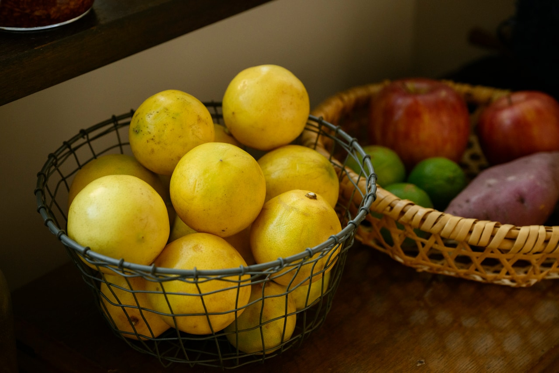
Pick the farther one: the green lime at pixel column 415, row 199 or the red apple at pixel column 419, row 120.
The red apple.
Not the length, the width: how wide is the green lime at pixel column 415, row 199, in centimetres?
Around 5.1 centimetres.
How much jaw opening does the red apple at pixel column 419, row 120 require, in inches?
Around 3.5 inches.
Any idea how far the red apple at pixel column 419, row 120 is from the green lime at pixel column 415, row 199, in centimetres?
Around 12.9 centimetres.
